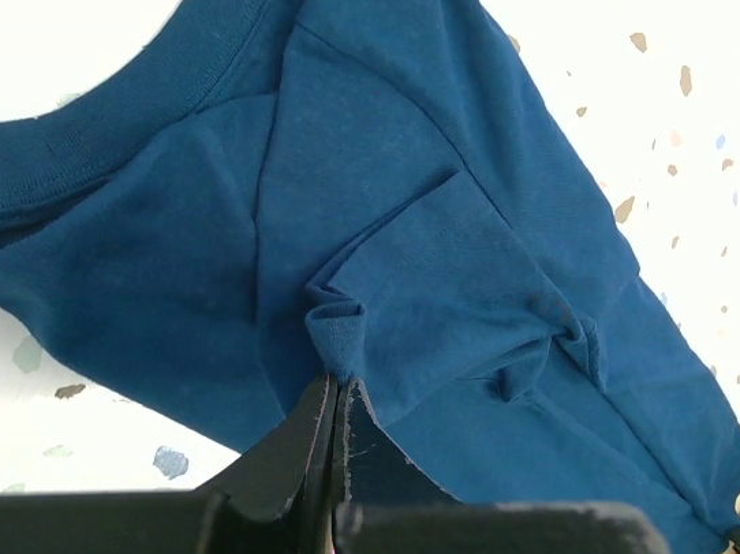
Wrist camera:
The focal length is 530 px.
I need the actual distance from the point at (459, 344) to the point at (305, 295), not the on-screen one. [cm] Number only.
8.0
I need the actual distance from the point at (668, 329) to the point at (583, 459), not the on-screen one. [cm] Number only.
11.3
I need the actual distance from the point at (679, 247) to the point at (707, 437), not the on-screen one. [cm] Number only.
16.5
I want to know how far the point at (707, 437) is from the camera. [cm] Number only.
42.6
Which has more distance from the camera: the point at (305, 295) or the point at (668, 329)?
point at (668, 329)
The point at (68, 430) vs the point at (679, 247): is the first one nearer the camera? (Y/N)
Y
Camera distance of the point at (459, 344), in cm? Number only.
24.5
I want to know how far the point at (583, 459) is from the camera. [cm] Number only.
34.8
